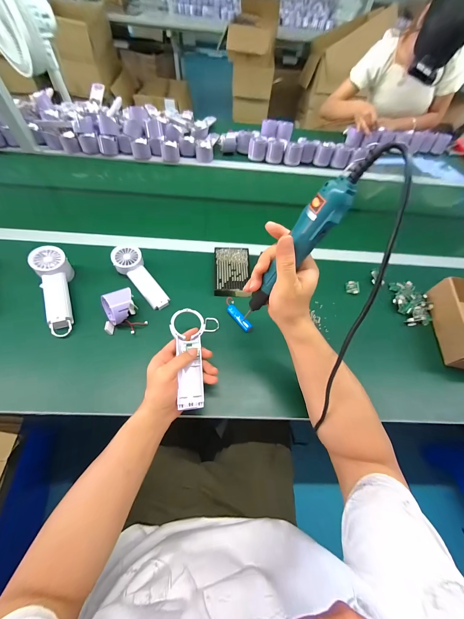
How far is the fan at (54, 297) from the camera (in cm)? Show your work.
Edge pixels: (40, 246), (69, 334)
True size ≈ 19.5 cm
Size in the image = √((69 − 40)² + (334 − 246)²) = 93 px
Focal length ≈ 230 px
Distance from the camera = focal length × true size / size in the image = 230 × 19.5 / 93 = 48.2 cm
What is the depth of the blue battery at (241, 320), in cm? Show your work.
Edge pixels: (228, 305), (250, 331)
True size ≈ 7.3 cm
Size in the image = √((250 − 228)² + (331 − 305)²) = 34 px
Distance from the camera = focal length × true size / size in the image = 230 × 7.3 / 34 = 49.4 cm
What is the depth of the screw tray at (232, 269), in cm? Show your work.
Edge pixels: (231, 247), (231, 297)
True size ≈ 12.2 cm
Size in the image = 297 − 247 = 50 px
Distance from the camera = focal length × true size / size in the image = 230 × 12.2 / 50 = 56.1 cm
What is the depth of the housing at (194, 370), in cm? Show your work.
Edge pixels: (185, 308), (195, 409)
True size ≈ 17.8 cm
Size in the image = √((195 − 185)² + (409 − 308)²) = 101 px
Distance from the camera = focal length × true size / size in the image = 230 × 17.8 / 101 = 40.5 cm
